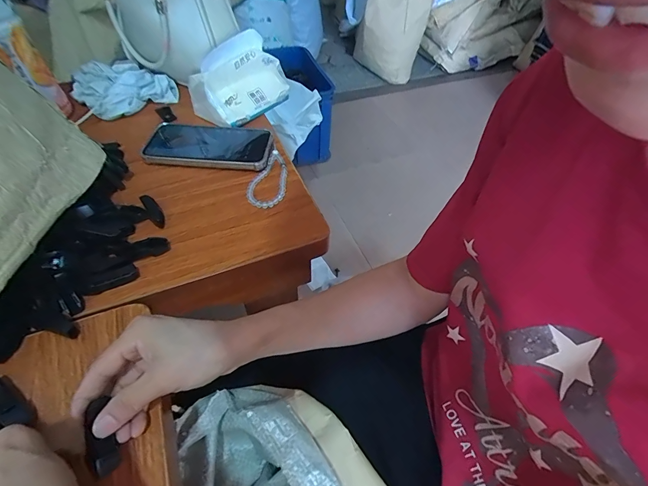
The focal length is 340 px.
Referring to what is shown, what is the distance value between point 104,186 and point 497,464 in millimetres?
491

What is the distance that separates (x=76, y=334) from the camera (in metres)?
0.309

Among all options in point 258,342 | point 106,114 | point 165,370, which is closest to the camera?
point 165,370

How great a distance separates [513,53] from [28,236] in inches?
87.53

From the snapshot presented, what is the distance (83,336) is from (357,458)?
0.282m

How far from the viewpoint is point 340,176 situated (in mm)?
1381

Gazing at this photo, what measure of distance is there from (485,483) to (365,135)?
1.390 metres

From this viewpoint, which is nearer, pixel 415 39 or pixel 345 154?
pixel 345 154

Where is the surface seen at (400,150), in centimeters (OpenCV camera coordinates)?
(34.4, -41.9, 154.1)

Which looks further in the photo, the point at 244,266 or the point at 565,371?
the point at 244,266

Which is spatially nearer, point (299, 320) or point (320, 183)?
point (299, 320)

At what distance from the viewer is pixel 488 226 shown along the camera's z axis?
0.235 meters

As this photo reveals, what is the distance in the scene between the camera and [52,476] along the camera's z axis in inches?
7.03

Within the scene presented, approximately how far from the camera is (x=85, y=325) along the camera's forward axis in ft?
1.032

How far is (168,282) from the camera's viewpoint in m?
0.350

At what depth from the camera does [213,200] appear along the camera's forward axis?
16.70 inches

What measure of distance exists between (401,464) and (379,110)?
1527mm

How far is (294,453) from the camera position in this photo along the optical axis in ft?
0.991

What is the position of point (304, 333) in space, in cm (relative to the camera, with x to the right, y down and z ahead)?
(-1.8, 7.9, 29.9)

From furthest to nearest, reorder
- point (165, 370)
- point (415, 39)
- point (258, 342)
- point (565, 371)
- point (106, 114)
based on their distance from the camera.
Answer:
point (415, 39), point (106, 114), point (258, 342), point (165, 370), point (565, 371)

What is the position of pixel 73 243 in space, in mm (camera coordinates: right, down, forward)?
(-250, 1, 341)

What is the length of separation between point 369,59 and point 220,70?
4.901 feet

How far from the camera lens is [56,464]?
0.605 ft
